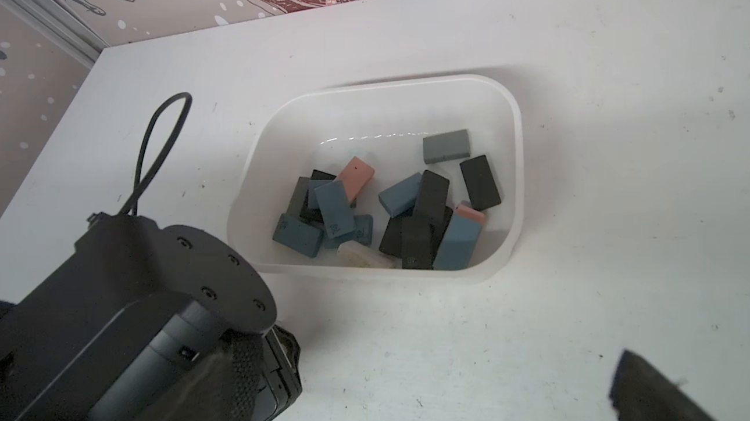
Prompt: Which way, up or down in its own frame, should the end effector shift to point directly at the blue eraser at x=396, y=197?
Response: down

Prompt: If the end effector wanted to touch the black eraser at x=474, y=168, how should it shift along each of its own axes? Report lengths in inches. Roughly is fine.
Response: 2 inches right, 3 inches down and 10 inches forward

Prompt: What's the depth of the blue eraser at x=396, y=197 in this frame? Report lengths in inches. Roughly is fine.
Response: 14 inches

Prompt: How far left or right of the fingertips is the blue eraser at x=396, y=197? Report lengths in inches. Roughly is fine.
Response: 1 inch left

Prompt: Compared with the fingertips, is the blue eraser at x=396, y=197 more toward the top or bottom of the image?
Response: top

